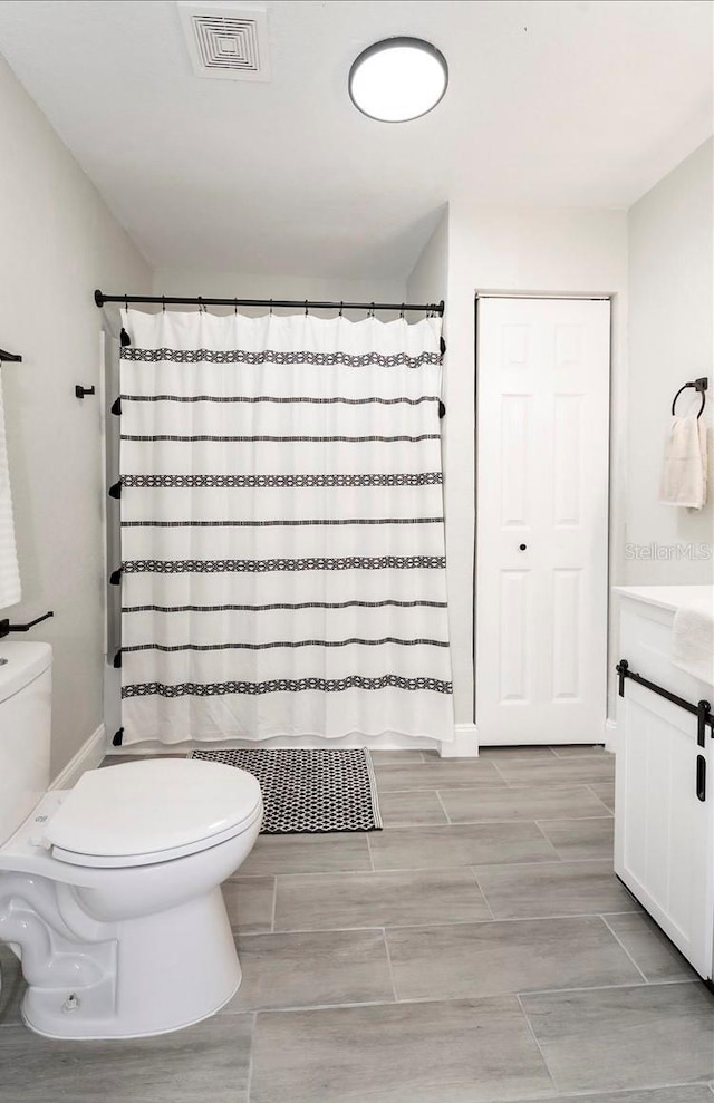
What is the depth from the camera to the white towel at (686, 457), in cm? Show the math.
Edge pixels: (686, 415), (686, 509)
Real size parallel to the image plane: about 33.0 cm
Size in pixels = 509 - 415 = 94 px
Focal length: about 650 px
Distance from the camera = focal length * real size / size in pixels = 650 * 33.0 / 94 = 228.2 cm
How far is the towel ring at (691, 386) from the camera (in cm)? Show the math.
Edge pixels: (698, 377), (698, 419)
Real size parallel to the image plane: about 14.9 cm
Size in pixels = 419 - 377 = 42 px
Distance from the camera = focal length * real size / size in pixels = 650 * 14.9 / 42 = 230.6 cm
